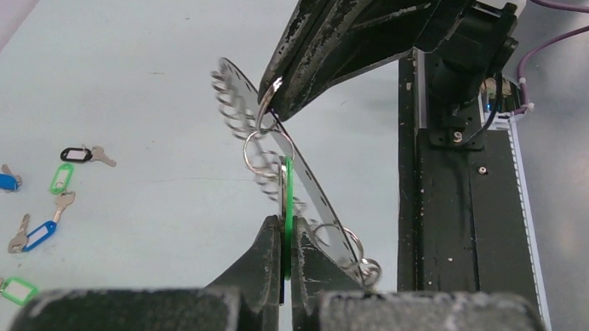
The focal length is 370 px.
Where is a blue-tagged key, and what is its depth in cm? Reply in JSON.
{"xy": [42, 233], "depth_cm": 46.2}
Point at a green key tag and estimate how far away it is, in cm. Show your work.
Pixel: (62, 176)
Edges: (56, 194), (67, 162)
Size in pixels = sqrt((67 - 56)^2 + (194 - 162)^2) = 34 px
Real size: about 4.9 cm
Distance from the camera = focal length * real size / size in pixels = 370 * 4.9 / 34 = 53.3 cm
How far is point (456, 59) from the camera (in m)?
0.432
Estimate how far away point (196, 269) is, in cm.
43.0
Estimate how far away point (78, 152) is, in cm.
52.4
